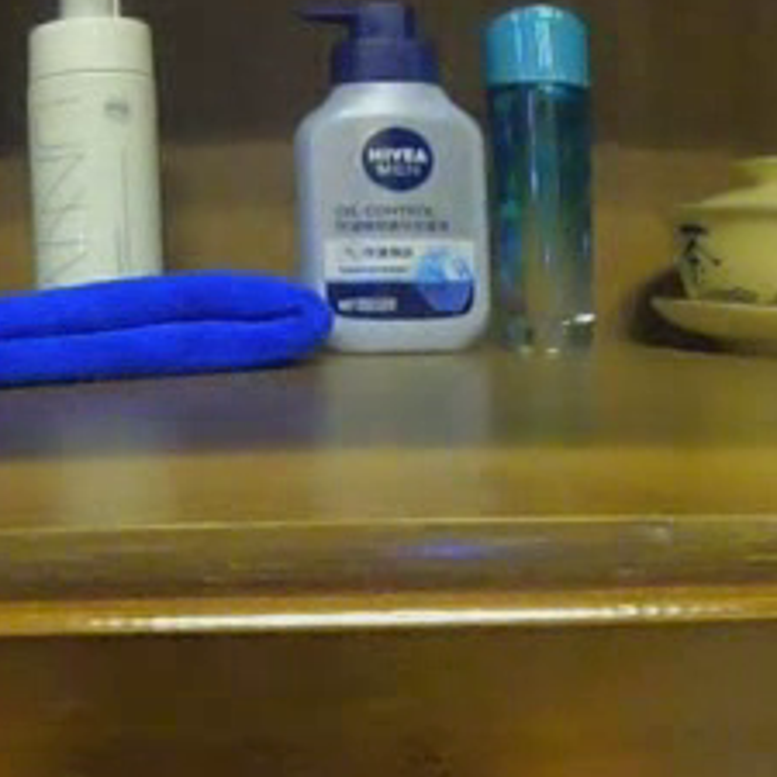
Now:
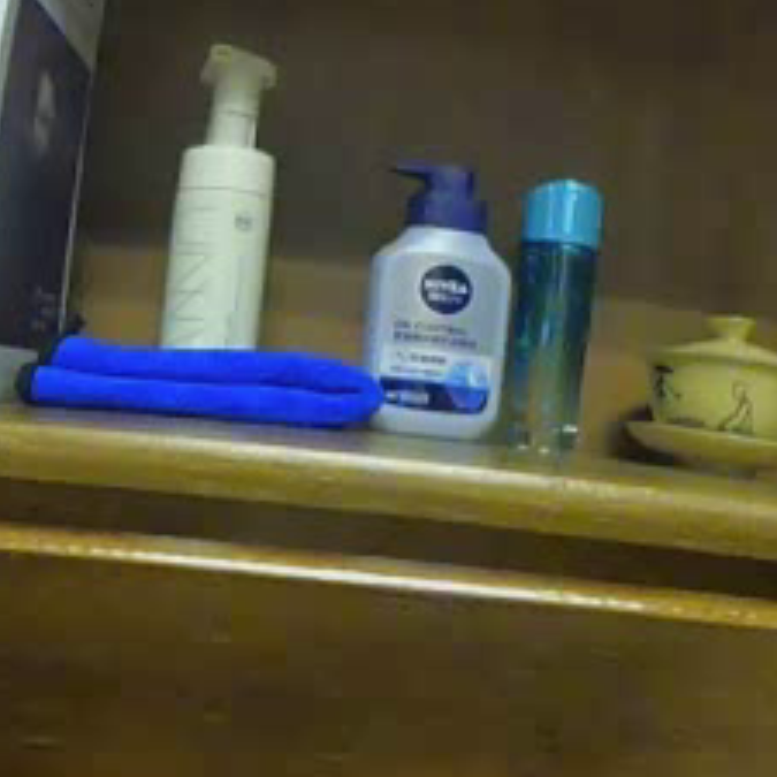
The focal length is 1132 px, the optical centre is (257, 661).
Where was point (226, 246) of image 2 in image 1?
[99, 143]
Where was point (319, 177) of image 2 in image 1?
[215, 37]
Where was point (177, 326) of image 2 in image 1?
[53, 254]
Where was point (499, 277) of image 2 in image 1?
[465, 135]
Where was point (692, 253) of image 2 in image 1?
[701, 79]
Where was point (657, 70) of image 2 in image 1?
out of view
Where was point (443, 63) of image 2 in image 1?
out of view
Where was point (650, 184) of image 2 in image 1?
[636, 2]
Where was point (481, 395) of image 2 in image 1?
[464, 290]
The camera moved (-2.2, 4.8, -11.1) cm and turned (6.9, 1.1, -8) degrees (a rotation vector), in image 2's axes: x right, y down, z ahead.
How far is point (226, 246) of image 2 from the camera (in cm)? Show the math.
Same point in image 1: (99, 143)
Lens distortion: too large to triangulate
Estimated depth ≈ 50.6 cm
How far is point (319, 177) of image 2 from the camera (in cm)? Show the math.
Same point in image 1: (215, 37)
Lens distortion: too large to triangulate
Estimated depth ≈ 58.1 cm
